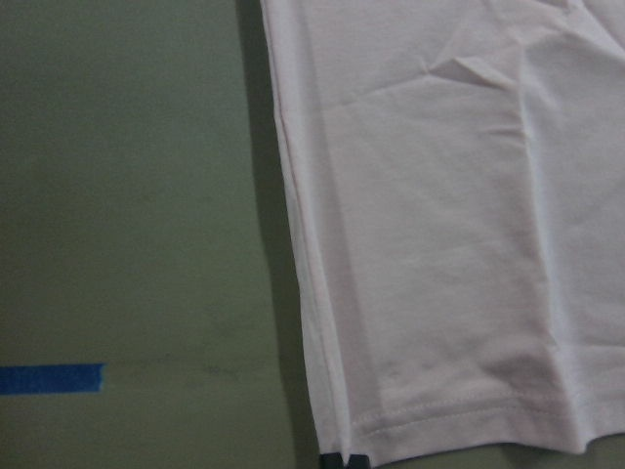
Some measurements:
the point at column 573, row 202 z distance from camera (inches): 8.0
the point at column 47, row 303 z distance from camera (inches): 6.9
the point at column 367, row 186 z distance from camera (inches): 7.6
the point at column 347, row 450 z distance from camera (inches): 7.0
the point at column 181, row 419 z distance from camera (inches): 7.0
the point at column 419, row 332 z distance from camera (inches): 7.5
